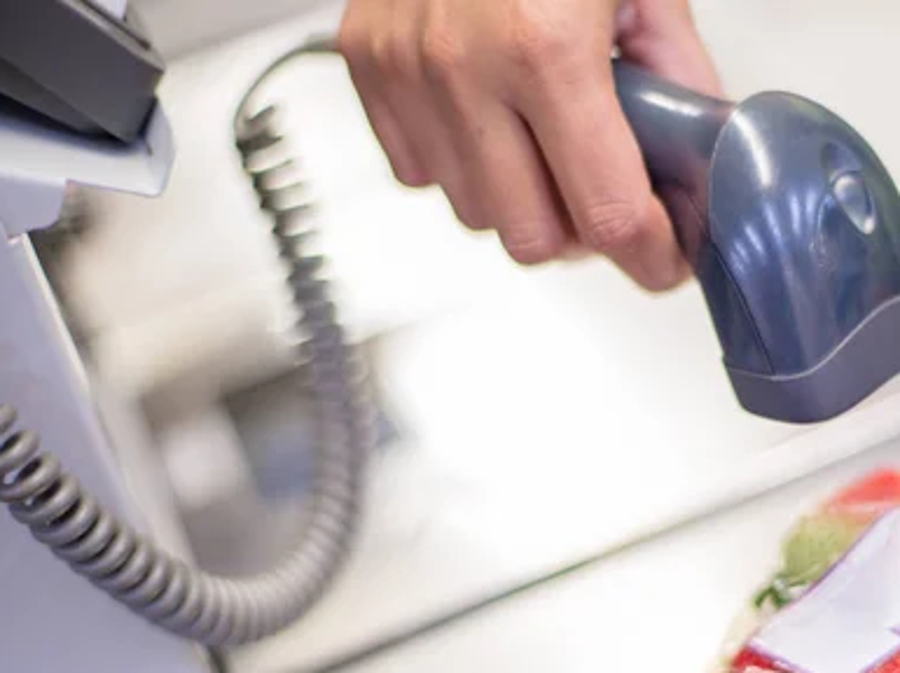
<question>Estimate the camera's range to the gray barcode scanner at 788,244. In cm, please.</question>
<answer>57.1 centimetres.</answer>
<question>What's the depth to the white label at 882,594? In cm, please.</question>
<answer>62.7 centimetres.</answer>
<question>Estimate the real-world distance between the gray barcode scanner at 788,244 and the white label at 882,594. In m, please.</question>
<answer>0.110 metres.</answer>
